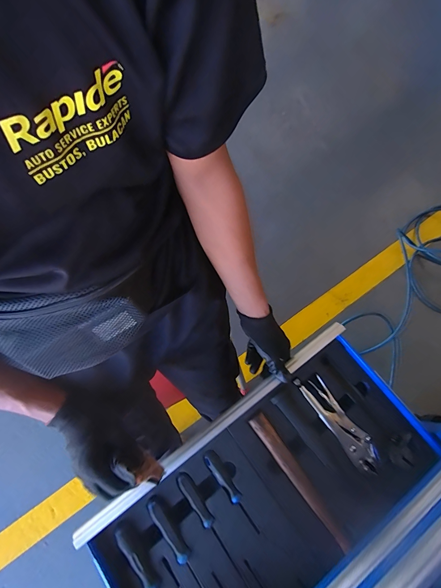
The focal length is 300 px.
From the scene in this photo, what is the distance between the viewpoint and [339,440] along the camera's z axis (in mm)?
570

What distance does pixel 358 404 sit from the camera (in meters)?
0.588

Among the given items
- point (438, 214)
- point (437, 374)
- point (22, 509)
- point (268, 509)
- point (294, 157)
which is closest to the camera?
point (268, 509)

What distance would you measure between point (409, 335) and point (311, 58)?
1.491 m

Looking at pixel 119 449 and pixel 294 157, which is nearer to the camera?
pixel 119 449

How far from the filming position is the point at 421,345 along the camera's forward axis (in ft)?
4.163

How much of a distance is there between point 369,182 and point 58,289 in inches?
77.79

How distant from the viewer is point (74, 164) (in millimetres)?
232

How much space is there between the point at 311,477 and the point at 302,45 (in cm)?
193.1

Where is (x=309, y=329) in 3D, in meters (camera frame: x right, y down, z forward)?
(0.405, 0.159, 1.350)

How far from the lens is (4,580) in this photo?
3.385ft

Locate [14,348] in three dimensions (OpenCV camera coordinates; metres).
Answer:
(-0.252, 0.067, 0.362)

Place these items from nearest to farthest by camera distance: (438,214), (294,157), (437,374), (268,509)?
(268,509) → (437,374) → (438,214) → (294,157)

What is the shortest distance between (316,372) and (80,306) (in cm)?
46.5

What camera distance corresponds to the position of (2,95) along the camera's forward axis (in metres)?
0.168

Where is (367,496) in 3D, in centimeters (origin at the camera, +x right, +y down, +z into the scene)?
(26.4, 36.4, 53.4)

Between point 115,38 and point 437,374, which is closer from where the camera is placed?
point 115,38

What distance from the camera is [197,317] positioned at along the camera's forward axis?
49.6 cm

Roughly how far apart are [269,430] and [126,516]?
0.294m

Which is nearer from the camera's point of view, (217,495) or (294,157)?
(217,495)

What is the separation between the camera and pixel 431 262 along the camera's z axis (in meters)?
1.397

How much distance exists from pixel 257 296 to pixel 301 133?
5.167 ft

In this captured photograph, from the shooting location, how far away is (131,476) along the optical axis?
15.86 inches
